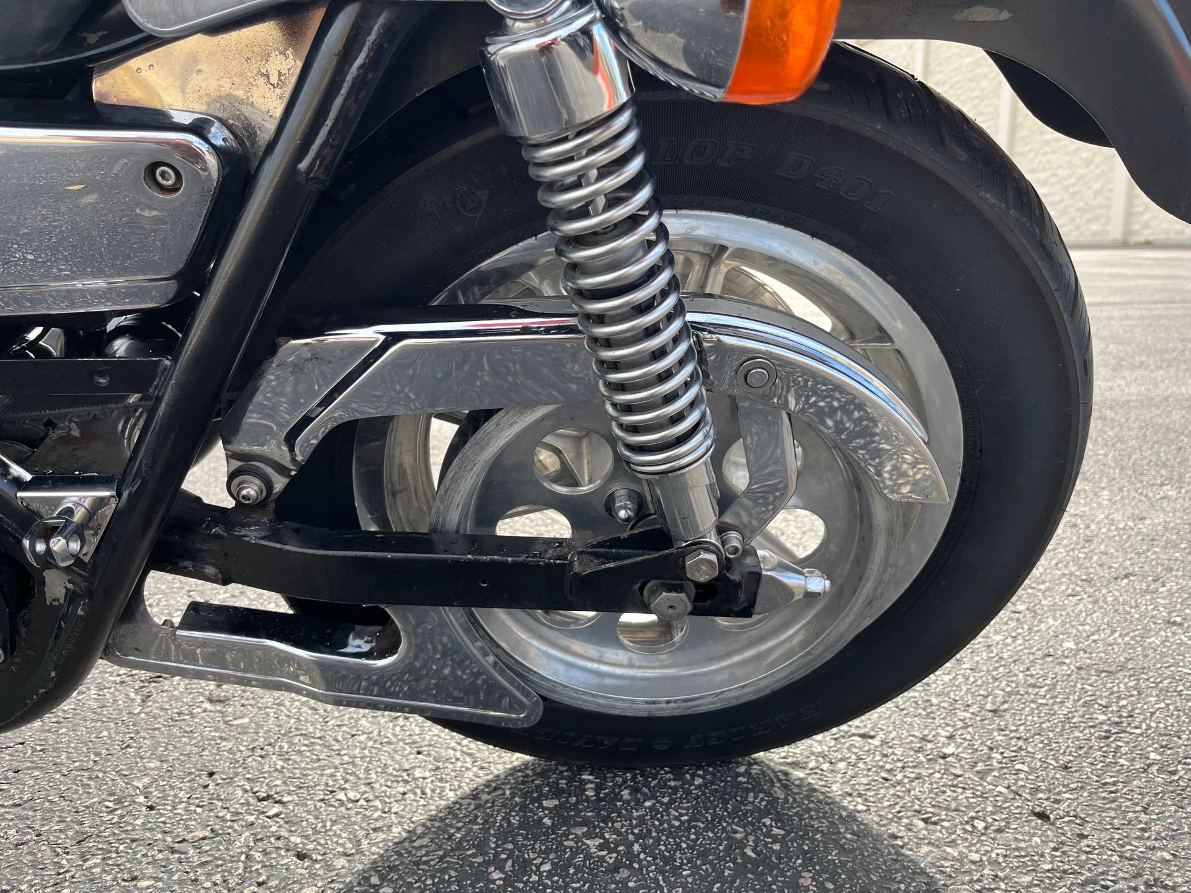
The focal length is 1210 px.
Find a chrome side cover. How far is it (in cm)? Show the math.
Location: (562, 375)
Edges: (253, 381), (908, 405)
Apparent size = sqrt((908 - 253)^2 + (405 - 381)^2) = 655 px
Real size: about 45.2 cm
Depth = focal length * real size / apparent size = 1210 * 45.2 / 655 = 83.5 cm
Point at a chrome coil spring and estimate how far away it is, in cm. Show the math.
Location: (626, 291)
Edges: (580, 130), (677, 469)
Apparent size = sqrt((677 - 580)^2 + (469 - 130)^2) = 353 px
Real size: about 21.8 cm
Depth = focal length * real size / apparent size = 1210 * 21.8 / 353 = 74.7 cm
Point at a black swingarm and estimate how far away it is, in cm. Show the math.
Location: (446, 565)
Edges: (155, 547), (755, 590)
Apparent size = sqrt((755 - 155)^2 + (590 - 547)^2) = 602 px
Real size: about 43.5 cm
Depth = focal length * real size / apparent size = 1210 * 43.5 / 602 = 87.4 cm
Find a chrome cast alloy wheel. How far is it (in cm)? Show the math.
Location: (587, 473)
Edges: (368, 525), (954, 406)
Apparent size = sqrt((954 - 368)^2 + (525 - 406)^2) = 598 px
Real size: about 47.5 cm
Depth = focal length * real size / apparent size = 1210 * 47.5 / 598 = 96.1 cm
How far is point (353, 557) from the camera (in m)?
0.866
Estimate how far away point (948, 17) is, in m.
0.786
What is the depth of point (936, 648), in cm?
98.0
